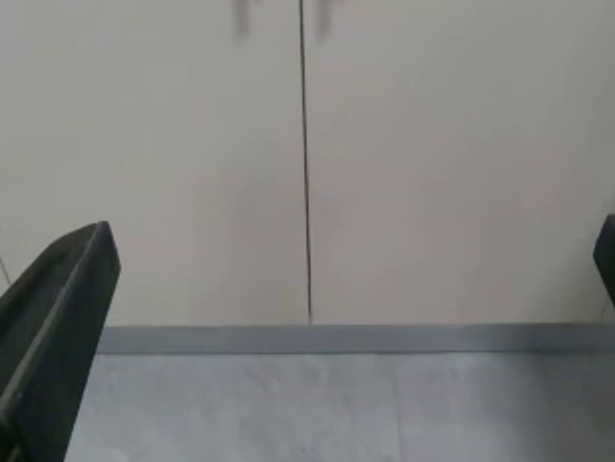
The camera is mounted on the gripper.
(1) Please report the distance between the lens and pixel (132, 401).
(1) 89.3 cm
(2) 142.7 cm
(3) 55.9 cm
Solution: 1
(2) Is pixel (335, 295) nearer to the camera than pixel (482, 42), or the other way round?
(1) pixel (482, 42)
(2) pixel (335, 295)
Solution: 1
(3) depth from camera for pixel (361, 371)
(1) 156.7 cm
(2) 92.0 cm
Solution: 2
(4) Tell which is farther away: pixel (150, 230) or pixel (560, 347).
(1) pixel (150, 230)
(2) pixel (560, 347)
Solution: 2
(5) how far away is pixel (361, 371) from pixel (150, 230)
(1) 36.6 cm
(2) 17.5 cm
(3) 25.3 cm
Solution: 1
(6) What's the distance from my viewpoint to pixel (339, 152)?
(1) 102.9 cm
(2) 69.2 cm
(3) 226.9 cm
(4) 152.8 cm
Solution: 2
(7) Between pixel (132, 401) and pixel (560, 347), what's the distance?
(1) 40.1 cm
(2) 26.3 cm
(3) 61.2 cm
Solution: 3
